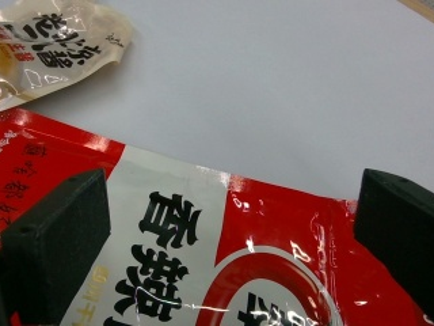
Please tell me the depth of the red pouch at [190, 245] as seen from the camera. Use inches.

Maybe 5.2in.

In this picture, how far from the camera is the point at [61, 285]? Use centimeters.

6.3cm.

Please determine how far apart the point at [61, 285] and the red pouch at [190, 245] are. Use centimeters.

Around 7.4cm, point to point.

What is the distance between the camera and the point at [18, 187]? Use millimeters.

Somewhere near 115mm.

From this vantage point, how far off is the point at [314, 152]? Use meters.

I'd say 0.185m.

